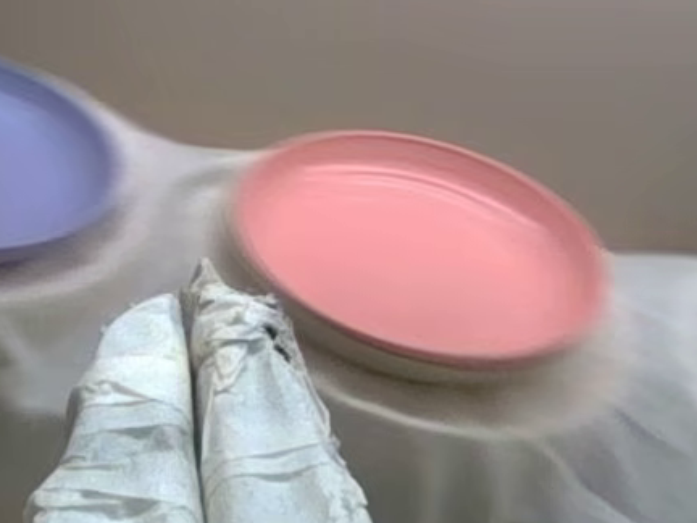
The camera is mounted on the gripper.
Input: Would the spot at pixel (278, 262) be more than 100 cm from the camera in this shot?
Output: No.
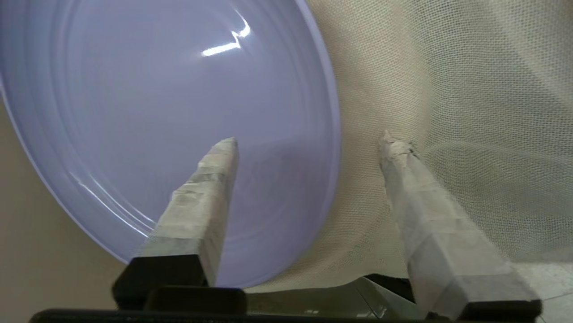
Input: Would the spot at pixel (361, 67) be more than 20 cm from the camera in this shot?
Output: No.
